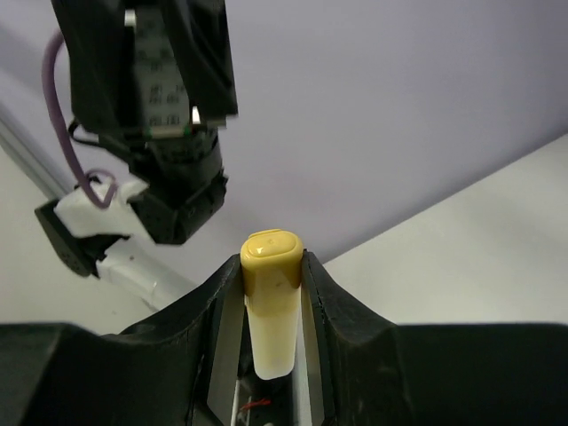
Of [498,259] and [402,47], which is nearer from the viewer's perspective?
[498,259]

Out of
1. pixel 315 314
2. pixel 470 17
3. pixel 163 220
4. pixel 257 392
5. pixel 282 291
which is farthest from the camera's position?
pixel 470 17

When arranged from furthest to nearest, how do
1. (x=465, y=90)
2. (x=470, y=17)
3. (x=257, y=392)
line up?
(x=465, y=90)
(x=470, y=17)
(x=257, y=392)

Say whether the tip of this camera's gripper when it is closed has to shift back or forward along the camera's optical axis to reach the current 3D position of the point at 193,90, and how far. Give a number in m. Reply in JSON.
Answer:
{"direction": "forward", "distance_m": 0.044}

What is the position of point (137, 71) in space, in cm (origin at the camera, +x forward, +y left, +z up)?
(20.5, 8.8, 8.5)

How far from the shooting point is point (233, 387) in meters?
0.106

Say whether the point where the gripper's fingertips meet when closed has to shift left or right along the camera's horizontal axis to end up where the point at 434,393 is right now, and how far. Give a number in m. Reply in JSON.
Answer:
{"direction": "right", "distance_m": 0.018}

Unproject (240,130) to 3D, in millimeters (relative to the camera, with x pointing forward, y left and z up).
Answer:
(687, 89, 167)

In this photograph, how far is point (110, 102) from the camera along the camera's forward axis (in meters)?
0.194

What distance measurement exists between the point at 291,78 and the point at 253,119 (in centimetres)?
10.4

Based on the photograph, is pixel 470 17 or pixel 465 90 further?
pixel 465 90

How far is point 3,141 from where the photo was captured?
2.240 ft

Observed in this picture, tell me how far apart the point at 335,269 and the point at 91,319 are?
629 millimetres

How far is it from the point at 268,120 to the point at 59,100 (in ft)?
1.334

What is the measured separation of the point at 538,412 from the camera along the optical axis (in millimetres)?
29

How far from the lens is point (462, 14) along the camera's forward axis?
60.4 cm

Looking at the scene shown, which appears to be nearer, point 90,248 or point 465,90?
point 90,248

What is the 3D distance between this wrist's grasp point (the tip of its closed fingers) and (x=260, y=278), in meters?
0.018

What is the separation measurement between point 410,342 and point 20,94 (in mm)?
861

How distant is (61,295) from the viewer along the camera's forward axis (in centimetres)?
84.5

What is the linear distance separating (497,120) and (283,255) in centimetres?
71.0

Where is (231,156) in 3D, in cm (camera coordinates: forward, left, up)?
(70.8, 11.0, 11.9)

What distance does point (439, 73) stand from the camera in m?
0.642

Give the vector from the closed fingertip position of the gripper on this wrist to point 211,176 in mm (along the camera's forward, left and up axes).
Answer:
(172, 62, 55)

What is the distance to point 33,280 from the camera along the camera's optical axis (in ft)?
2.720

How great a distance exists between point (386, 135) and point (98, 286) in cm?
73.7

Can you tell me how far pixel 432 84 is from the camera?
2.134ft
